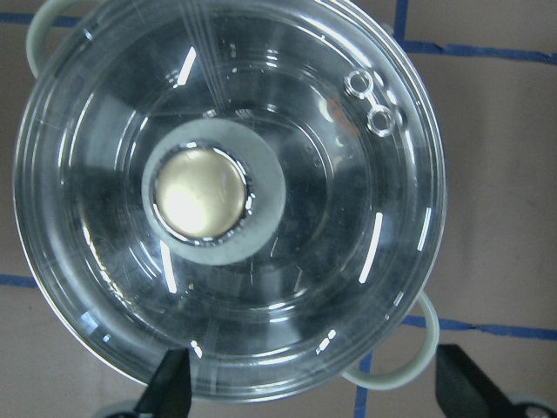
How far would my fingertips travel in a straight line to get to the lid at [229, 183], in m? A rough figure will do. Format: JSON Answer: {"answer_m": 0.08}
